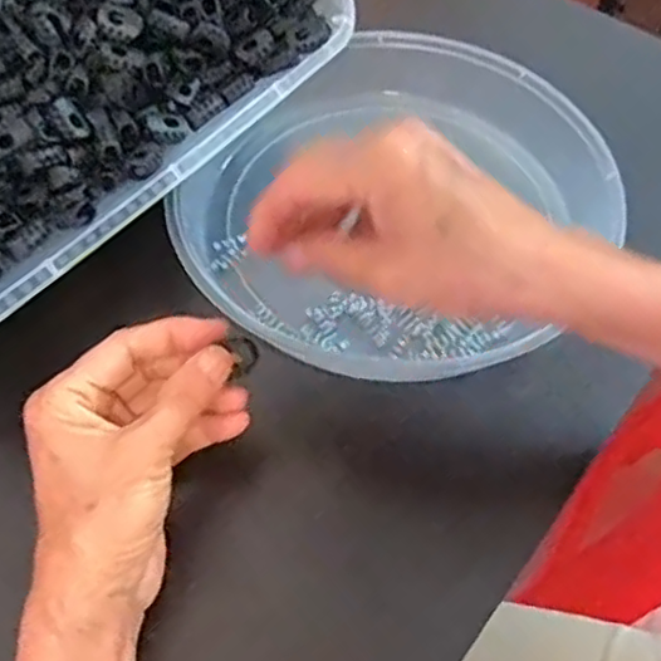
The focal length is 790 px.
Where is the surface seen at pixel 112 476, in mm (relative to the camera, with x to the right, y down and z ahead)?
(-81, 54, 295)

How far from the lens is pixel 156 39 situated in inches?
15.74

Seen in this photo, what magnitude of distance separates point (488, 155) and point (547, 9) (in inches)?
6.71

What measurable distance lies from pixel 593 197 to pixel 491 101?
0.09 metres

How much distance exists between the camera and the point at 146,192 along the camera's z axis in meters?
0.37

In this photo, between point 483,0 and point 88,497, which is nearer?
point 88,497

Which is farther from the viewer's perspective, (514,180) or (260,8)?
(514,180)

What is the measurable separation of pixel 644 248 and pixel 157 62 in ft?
1.20

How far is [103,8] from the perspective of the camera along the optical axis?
0.40 meters

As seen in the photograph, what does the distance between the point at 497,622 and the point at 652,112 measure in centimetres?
35.7

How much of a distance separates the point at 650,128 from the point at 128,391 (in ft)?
1.34

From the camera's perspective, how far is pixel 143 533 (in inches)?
11.79

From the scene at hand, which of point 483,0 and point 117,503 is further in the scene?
point 483,0

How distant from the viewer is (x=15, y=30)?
0.40 metres

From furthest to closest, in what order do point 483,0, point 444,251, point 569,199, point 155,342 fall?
1. point 483,0
2. point 569,199
3. point 155,342
4. point 444,251

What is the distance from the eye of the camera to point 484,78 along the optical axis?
47.7 cm

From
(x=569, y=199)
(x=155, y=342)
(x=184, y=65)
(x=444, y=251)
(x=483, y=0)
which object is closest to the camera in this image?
(x=444, y=251)

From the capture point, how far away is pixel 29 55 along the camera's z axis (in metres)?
0.39

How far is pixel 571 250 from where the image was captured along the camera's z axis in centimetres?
28.9

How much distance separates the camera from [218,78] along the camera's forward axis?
0.41m

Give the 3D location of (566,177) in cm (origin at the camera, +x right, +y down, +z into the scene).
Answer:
(13.7, -8.9, 45.6)

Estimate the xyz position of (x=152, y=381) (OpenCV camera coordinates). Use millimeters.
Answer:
(-78, 22, 349)

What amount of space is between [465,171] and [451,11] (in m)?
0.36
